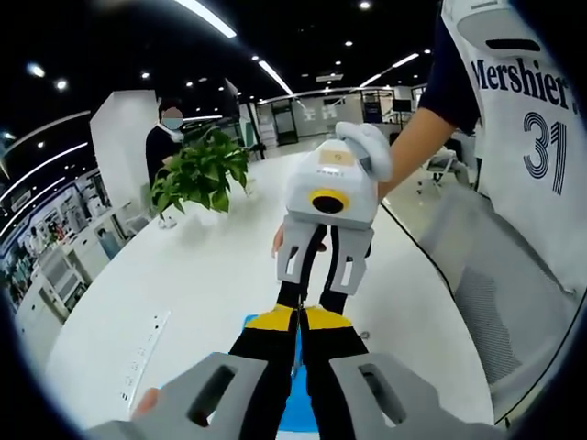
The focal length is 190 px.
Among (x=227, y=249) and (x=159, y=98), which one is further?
(x=159, y=98)

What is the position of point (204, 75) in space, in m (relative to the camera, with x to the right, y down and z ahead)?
(-1.813, -2.946, 2.751)

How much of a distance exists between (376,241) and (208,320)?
1.346 ft

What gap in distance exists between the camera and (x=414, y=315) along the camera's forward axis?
0.803 feet

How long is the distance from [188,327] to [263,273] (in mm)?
207

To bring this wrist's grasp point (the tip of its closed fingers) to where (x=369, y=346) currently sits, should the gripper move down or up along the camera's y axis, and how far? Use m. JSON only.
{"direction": "down", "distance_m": 0.125}

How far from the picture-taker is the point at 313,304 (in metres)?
0.321

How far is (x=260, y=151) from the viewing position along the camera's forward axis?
1812 millimetres

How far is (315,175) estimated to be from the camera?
0.127 m

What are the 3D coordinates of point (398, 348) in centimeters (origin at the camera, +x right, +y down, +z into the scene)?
(15.1, 18.5, 20.5)

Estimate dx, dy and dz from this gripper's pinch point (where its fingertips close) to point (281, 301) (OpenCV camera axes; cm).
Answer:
(-1.6, 1.2, 4.5)

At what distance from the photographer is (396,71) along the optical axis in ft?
11.680

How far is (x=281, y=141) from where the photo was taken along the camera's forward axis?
18.870ft

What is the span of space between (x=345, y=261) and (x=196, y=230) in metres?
0.664

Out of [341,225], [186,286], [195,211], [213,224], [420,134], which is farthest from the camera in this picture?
[195,211]

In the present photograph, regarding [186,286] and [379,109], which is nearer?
[186,286]

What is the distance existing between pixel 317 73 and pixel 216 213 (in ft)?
17.125

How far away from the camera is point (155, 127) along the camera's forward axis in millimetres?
1034

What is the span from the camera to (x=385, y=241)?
428mm

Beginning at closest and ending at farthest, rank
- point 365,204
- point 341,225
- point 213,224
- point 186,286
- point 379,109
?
point 365,204 < point 341,225 < point 186,286 < point 213,224 < point 379,109

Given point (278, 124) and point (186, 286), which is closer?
point (186, 286)

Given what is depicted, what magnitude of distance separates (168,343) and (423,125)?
1.934 ft

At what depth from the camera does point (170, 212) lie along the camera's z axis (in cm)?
98.1

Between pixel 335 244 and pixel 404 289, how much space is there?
0.228 metres

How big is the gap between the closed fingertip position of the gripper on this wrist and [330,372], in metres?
0.068

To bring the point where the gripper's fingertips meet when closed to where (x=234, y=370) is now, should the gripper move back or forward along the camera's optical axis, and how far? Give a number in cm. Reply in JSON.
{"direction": "back", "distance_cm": 6.6}

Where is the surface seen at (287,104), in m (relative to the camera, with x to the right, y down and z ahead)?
(-0.226, -3.617, 5.219)
